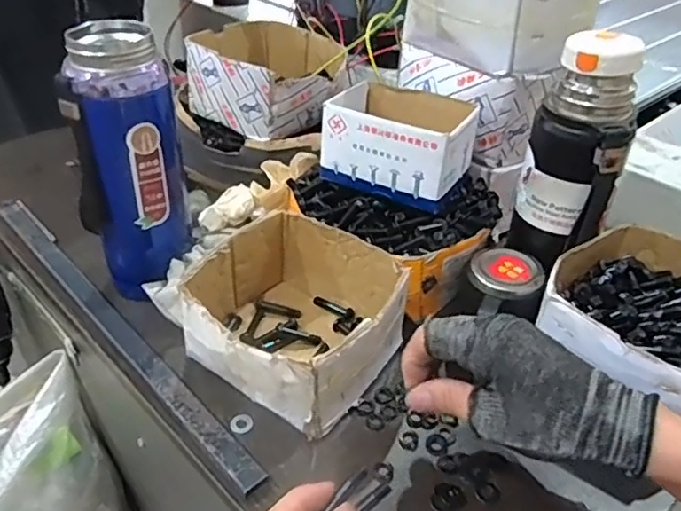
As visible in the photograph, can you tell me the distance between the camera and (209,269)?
1.517 feet

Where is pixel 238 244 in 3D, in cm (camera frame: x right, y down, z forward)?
(-8.2, -0.9, 48.7)

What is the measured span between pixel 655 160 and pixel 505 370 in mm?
440

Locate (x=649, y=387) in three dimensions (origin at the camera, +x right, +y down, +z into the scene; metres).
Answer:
(0.203, 0.086, 0.393)

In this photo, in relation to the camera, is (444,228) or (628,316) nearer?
(628,316)

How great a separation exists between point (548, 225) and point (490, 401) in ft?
0.68

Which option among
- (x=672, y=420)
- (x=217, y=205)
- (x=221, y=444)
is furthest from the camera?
(x=217, y=205)

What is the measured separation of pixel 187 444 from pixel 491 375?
218 mm

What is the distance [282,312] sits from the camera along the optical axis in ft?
1.70

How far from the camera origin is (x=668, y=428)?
32.7 centimetres

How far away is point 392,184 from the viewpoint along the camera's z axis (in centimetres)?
50.6

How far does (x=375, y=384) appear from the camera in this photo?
18.28 inches

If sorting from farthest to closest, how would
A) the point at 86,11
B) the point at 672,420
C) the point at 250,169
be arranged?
the point at 86,11 > the point at 250,169 > the point at 672,420

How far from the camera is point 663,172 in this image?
0.64m

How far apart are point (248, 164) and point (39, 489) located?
381mm

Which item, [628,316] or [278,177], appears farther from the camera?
[278,177]

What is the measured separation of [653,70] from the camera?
0.92 meters

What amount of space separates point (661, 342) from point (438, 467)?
18.4 cm

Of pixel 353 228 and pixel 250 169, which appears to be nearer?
pixel 353 228

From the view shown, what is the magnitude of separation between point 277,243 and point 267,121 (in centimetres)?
17.8

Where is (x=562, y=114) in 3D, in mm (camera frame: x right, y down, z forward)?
(169, -107, 456)

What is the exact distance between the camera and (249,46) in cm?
74.8

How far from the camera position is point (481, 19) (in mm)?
513
